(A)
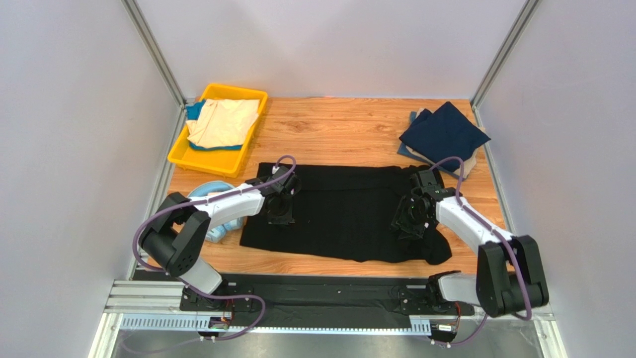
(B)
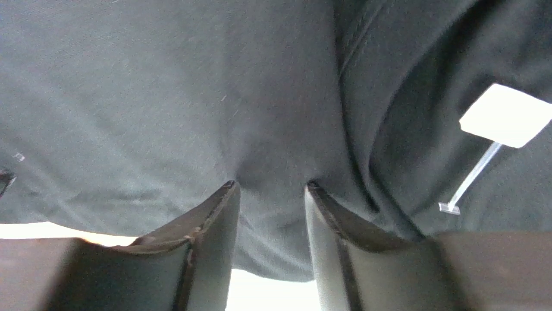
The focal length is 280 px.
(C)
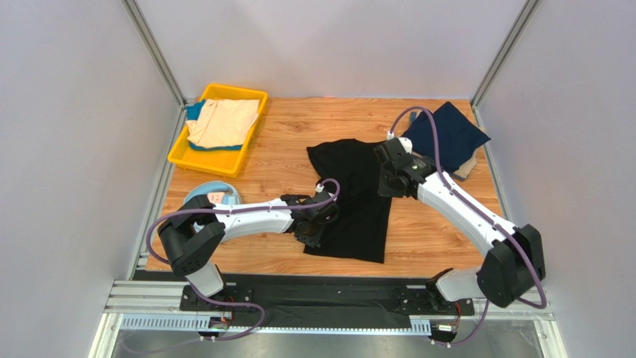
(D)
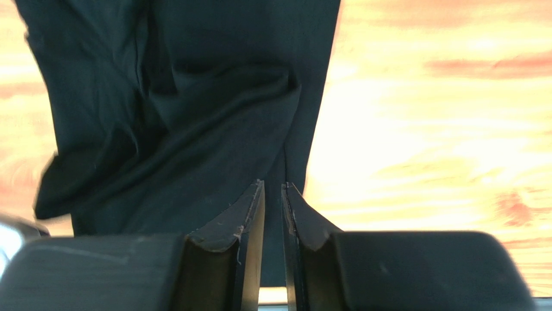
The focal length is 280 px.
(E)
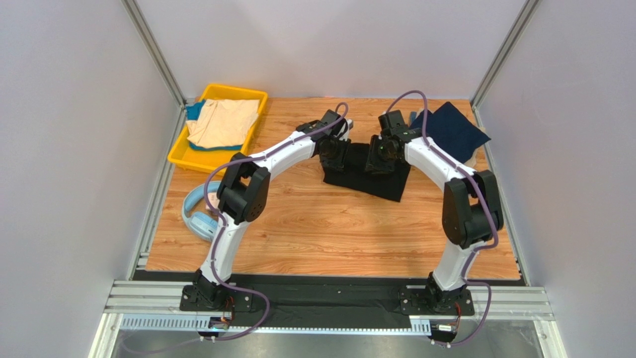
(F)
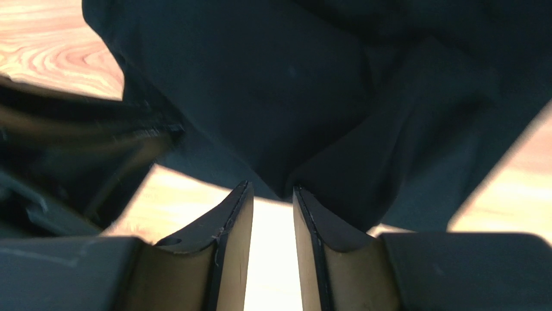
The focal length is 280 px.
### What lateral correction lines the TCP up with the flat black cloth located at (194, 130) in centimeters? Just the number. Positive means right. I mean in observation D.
-7.4

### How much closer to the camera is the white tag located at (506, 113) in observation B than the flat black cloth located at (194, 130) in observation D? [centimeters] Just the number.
16.6

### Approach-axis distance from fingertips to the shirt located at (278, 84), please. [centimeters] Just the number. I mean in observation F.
4.2

